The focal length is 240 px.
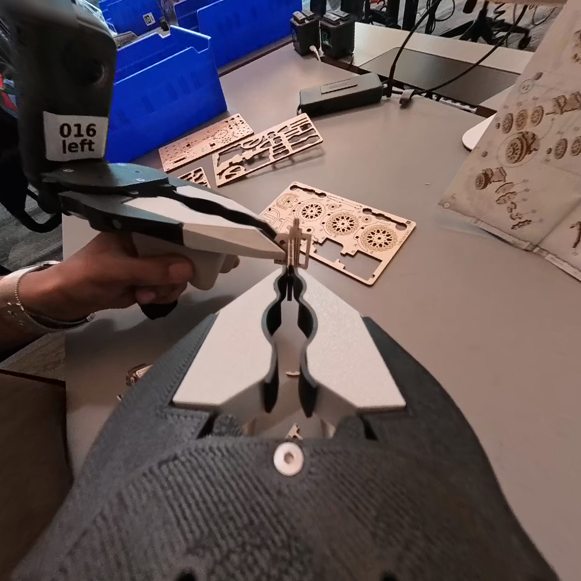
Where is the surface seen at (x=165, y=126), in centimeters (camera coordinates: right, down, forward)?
(-22.9, -29.9, 44.5)

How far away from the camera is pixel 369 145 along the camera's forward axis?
0.338 metres

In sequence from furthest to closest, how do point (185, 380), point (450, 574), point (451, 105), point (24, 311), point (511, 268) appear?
point (451, 105) → point (511, 268) → point (24, 311) → point (185, 380) → point (450, 574)

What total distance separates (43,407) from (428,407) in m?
0.293

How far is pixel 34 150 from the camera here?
0.505ft

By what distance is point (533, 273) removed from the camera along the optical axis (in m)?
0.205

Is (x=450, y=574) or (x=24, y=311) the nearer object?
(x=450, y=574)

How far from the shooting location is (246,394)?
67 millimetres

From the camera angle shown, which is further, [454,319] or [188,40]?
[188,40]

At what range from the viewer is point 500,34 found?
1688 millimetres

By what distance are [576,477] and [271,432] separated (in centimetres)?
18.4

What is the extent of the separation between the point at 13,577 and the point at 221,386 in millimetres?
197

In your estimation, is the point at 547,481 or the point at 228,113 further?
the point at 228,113

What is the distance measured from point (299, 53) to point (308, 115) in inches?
11.58

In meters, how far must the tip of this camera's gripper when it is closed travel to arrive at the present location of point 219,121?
0.452

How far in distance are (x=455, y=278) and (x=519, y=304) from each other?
4.7 centimetres

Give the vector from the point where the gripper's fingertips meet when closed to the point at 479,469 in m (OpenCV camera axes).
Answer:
(0.040, 0.053, -0.101)

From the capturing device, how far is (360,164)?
322 millimetres

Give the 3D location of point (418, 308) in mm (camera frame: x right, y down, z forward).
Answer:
(110, 15, 210)

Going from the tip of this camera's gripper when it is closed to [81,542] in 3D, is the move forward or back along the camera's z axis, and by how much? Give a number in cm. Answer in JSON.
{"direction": "back", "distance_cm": 11.3}

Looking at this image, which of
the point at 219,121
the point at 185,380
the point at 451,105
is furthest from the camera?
the point at 219,121

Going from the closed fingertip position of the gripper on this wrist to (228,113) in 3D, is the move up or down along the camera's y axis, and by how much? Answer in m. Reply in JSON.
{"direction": "up", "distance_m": 0.332}

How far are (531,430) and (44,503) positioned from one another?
326mm

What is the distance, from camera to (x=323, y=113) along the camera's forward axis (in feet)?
1.321

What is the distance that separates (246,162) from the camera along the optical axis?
378 mm

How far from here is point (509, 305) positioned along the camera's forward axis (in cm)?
19.6

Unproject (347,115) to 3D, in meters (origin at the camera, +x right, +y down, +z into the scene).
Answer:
(0.091, -0.281, 0.391)
